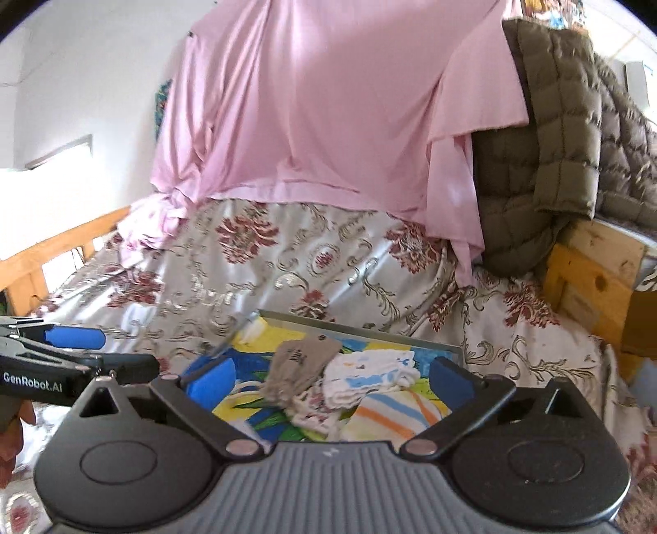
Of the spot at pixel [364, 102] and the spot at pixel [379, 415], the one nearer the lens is the spot at pixel [379, 415].
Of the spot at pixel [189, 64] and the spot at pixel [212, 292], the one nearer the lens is the spot at pixel [212, 292].
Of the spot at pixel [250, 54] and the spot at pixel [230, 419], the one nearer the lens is the spot at pixel [230, 419].
